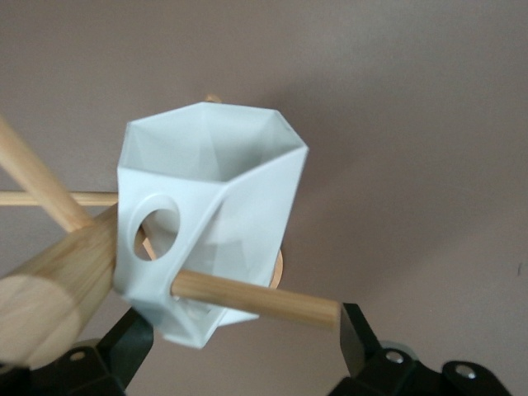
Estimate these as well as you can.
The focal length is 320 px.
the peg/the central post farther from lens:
The peg.
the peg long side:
5.6 centimetres.
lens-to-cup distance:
11.1 centimetres.
